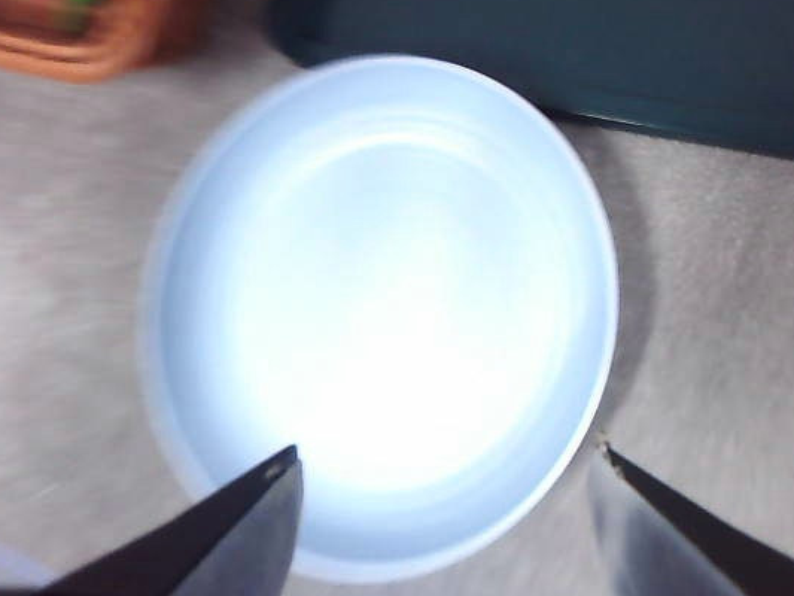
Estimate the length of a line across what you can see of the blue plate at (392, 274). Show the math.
True span ≈ 20.4 cm
Edge pixels: (188, 173), (573, 456)
Span in the image = √((573 − 188)² + (456 − 173)²) = 478 px
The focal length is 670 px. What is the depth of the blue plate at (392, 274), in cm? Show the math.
Distance = focal length × true span / span in the image = 670 × 20.4 / 478 = 28.6 cm
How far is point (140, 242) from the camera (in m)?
0.33
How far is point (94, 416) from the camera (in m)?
0.33
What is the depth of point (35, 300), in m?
0.34
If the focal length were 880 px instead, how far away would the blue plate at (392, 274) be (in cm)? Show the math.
Distance = focal length × true span / span in the image = 880 × 20.4 / 478 = 37.6 cm
